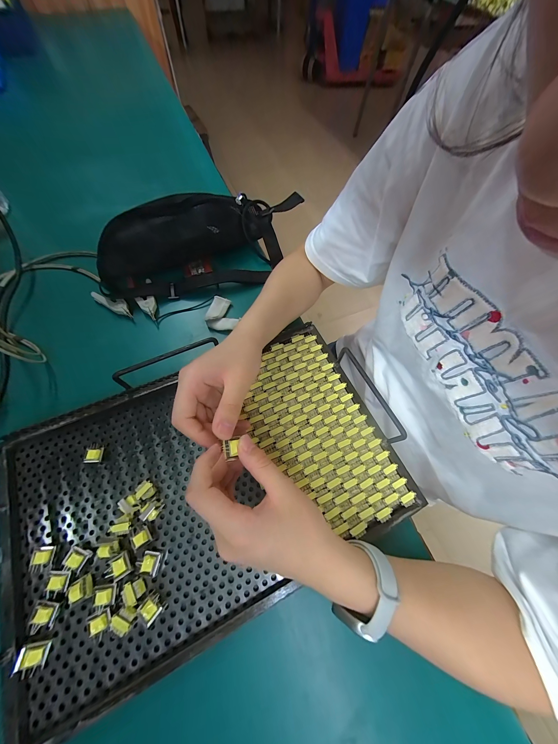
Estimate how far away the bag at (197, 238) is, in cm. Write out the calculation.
Edge pixels: (96, 249), (279, 244)
True span: about 30.6 cm
Span in pixels = sqrt((279 - 96)^2 + (249 - 244)^2) = 183 px
Focal length: about 240 px
Depth = focal length * true span / span in pixels = 240 * 30.6 / 183 = 40.1 cm
